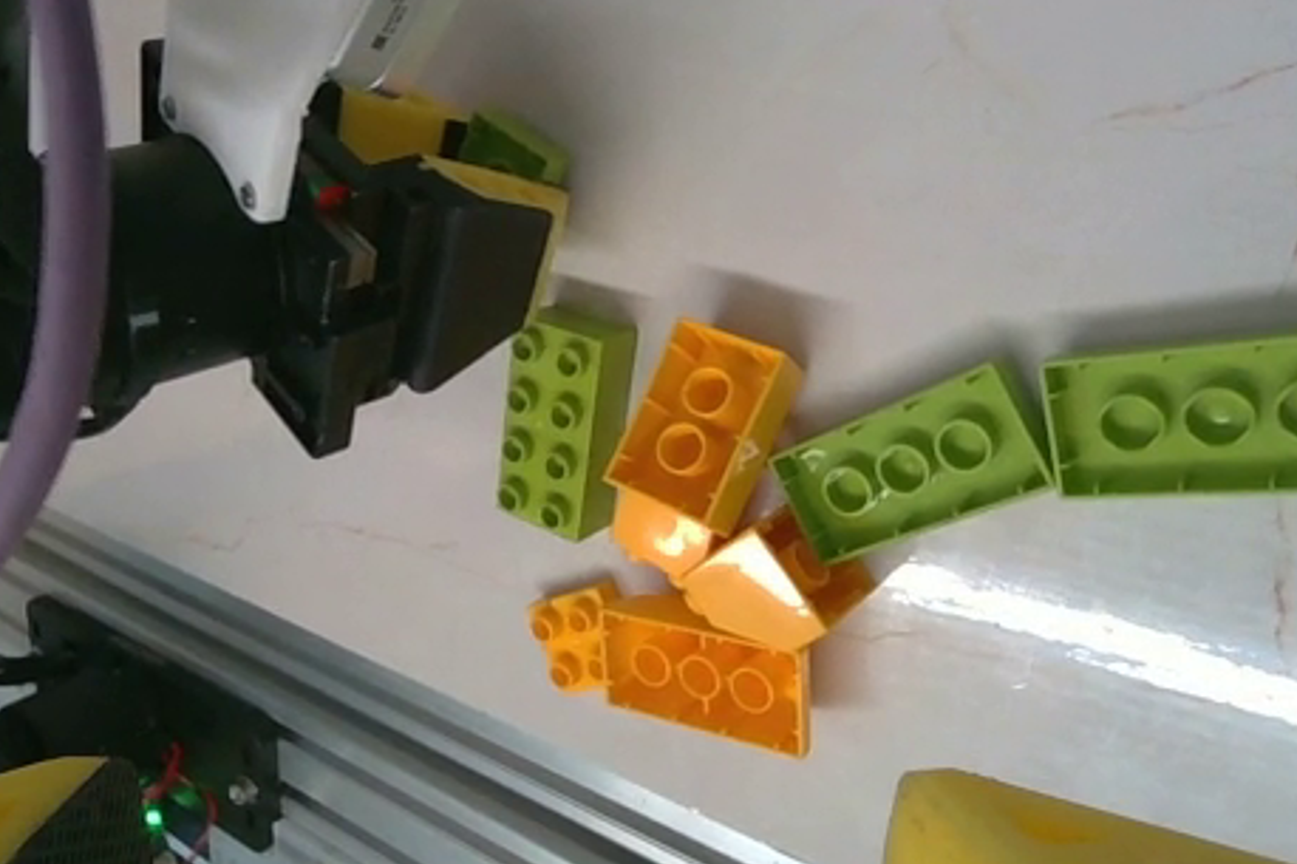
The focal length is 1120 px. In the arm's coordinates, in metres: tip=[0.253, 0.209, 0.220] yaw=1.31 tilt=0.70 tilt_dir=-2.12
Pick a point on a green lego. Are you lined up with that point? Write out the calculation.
Green lego: at (1278, 412)
Going straight down, the gripper lands at: (1076, 375)
Offset right in the picture ≈ 0.037 m
Offset up in the picture ≈ 0.000 m
Picture right, in the arm's axes = (cos(yaw), sin(yaw)) = (cos(1.31), sin(1.31)) = (0.258, 0.966)
Picture up, in the arm's axes = (-sin(yaw), cos(yaw)) = (-0.966, 0.258)
Move = offset right * picture right + offset up * picture up = 0.037 * (0.258, 0.966) + 0.000 * (-0.966, 0.258) = (0.010, 0.036) m
Target = tip + move = (0.253, 0.209) + (0.010, 0.036) = (0.263, 0.245) m
Distance to move = sqrt(0.010^2 + 0.036^2) = 0.037 m
Lined up (within 0.02 m)? 0.037 >= 0.02, so no
